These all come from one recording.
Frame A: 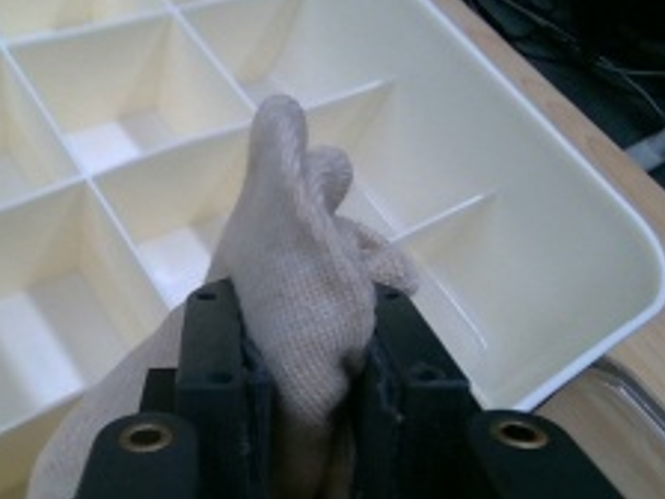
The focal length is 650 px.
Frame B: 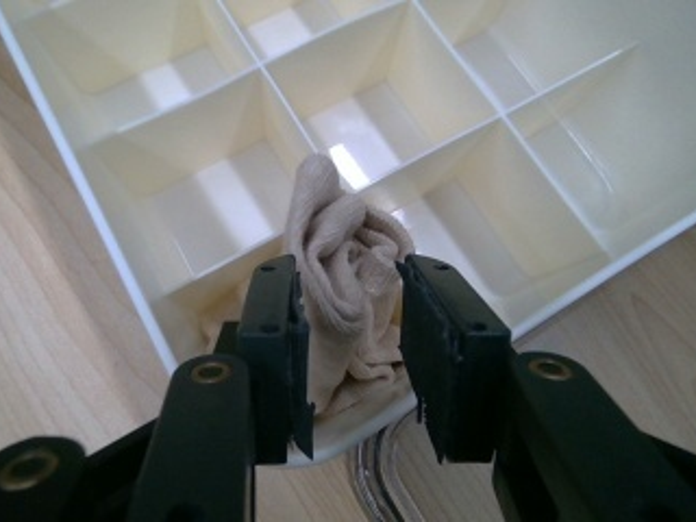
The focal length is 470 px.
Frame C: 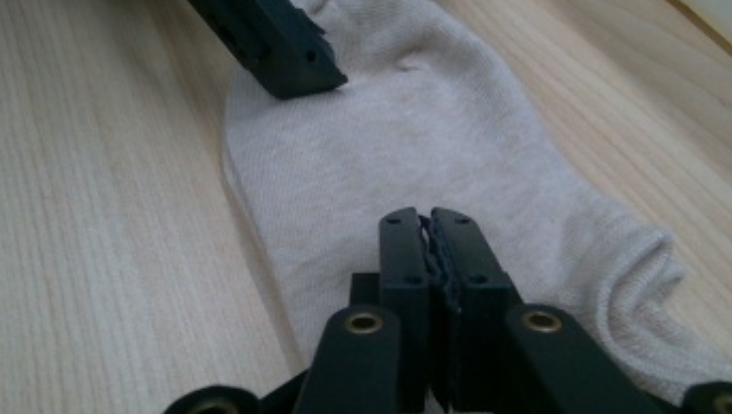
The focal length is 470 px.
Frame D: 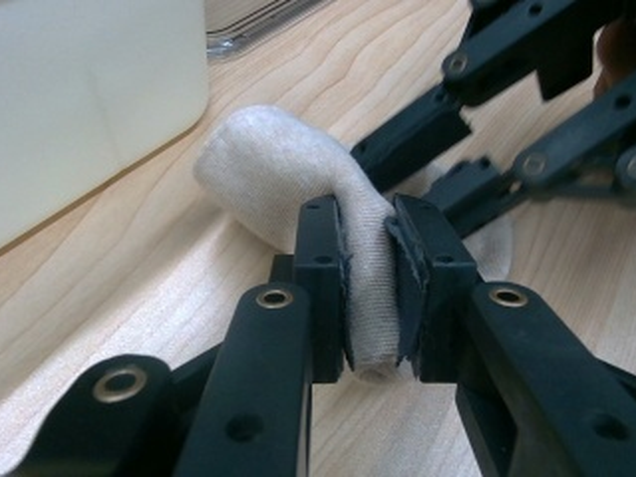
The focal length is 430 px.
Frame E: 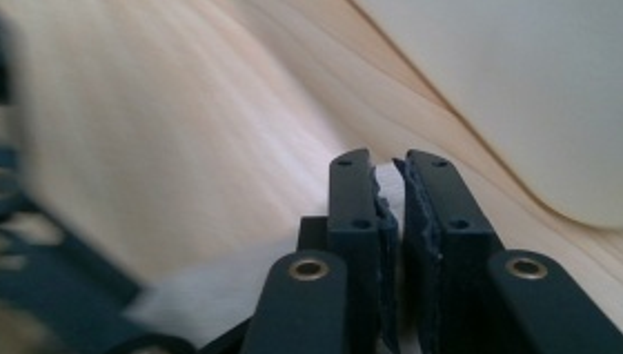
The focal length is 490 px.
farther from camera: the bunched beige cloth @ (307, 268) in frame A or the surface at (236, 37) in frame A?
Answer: surface at (236, 37) in frame A
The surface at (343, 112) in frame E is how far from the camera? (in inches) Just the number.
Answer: 6.3
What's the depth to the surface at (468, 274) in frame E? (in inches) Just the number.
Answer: 2.5
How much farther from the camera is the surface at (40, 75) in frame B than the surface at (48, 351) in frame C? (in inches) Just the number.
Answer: 1.1
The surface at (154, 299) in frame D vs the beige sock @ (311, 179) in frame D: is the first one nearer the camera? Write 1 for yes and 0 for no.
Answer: 0
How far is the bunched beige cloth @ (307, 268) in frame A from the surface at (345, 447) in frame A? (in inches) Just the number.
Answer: 1.0
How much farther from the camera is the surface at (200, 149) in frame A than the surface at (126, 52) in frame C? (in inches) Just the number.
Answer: 2.0
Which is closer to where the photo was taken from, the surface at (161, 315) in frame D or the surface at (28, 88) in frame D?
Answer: surface at (28, 88) in frame D
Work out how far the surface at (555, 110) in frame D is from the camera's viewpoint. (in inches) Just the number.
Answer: 8.4
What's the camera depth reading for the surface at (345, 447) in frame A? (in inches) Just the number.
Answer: 3.5
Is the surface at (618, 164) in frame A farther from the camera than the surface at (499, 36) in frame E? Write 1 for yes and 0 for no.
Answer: 1
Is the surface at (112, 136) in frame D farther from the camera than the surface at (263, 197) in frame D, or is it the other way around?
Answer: surface at (112, 136) in frame D
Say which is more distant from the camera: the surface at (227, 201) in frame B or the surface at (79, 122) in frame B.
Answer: surface at (227, 201) in frame B
